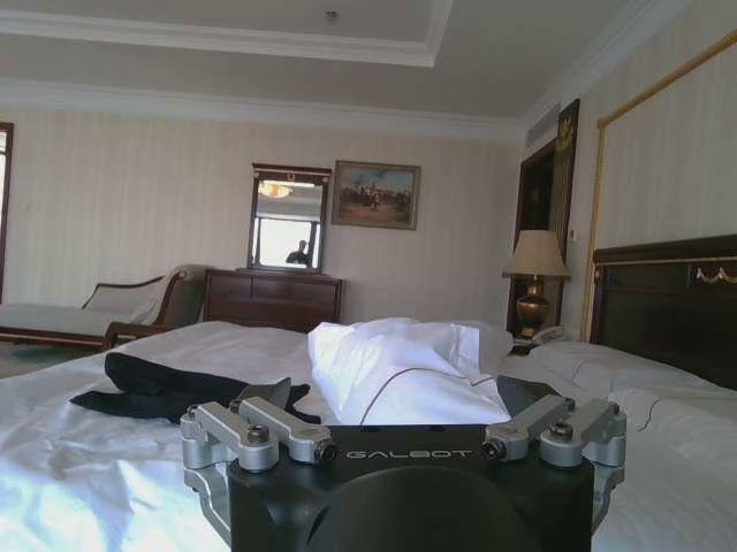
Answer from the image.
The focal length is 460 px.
Q1. Now find how far point [71, 419] is from the T-shirt located at [160, 389].
A. 33 cm
B. 17 cm
A1. B.

Q2. please estimate depth for point [299, 204]
A. 105 cm
B. 167 cm
C. 267 cm
D. 426 cm
A2. D.

Q3. So how far away from us is point [198, 361] in this picture?
A. 1322 cm
B. 638 cm
C. 308 cm
D. 149 cm
A3. D.

Q4. Which is nearer in depth, point [71, 419] or point [502, 31]?
A. point [71, 419]
B. point [502, 31]
A4. A.

Q5. Could you estimate how far the T-shirt located at [160, 389] is from the camera?
A. 100 cm
B. 211 cm
C. 47 cm
A5. A.

Q6. Looking at this photo, what's the depth of point [674, 305]?
A. 188 cm
B. 64 cm
C. 321 cm
D. 110 cm
A6. A.

